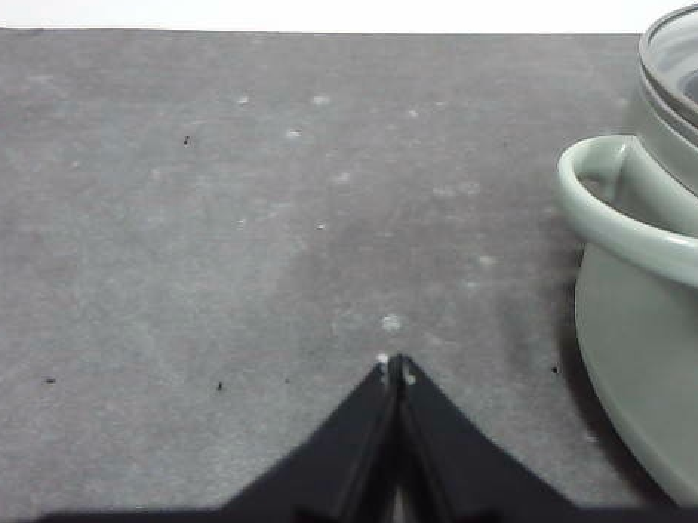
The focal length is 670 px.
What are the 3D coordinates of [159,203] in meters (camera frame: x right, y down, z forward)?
(-0.118, -0.036, 0.429)

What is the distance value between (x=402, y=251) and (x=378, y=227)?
0.029 metres

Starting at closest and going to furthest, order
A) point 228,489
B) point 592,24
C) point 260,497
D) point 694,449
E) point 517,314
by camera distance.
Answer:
1. point 260,497
2. point 694,449
3. point 228,489
4. point 517,314
5. point 592,24

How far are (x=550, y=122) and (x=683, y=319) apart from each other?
0.360 m

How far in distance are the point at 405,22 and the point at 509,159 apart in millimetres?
315

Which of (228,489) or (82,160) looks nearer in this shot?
(228,489)

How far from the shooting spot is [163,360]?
31.2cm

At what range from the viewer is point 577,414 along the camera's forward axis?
27.8 cm

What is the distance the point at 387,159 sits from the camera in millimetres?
476

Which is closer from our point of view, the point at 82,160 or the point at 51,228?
the point at 51,228

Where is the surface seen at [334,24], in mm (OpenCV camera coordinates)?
(-16, -256, 723)

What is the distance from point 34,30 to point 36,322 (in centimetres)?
52.0

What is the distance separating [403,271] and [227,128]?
0.752 ft

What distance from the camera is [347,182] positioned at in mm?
447

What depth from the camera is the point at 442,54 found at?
66.5cm

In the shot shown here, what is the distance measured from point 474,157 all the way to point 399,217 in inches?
3.93

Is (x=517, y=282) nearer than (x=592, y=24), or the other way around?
(x=517, y=282)

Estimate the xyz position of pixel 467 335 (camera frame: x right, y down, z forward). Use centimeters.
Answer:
(5.7, 3.6, 32.0)

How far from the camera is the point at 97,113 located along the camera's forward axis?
0.549 metres

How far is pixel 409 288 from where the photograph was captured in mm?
352

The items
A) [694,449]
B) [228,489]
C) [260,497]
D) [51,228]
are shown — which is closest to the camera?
[260,497]

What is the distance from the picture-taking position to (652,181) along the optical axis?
19.7 cm

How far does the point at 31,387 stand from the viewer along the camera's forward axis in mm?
302
